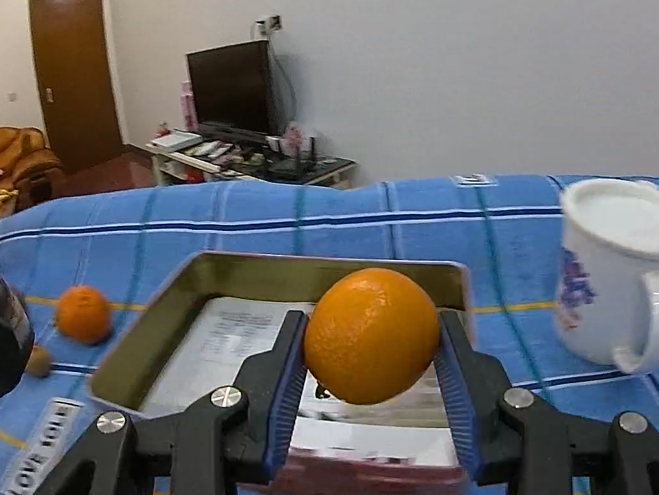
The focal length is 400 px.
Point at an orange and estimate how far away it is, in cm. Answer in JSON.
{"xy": [372, 329], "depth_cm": 9.9}
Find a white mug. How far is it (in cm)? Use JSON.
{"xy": [629, 237], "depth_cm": 18.4}
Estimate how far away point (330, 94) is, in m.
1.62
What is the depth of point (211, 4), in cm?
196.5
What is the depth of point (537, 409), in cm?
7.4
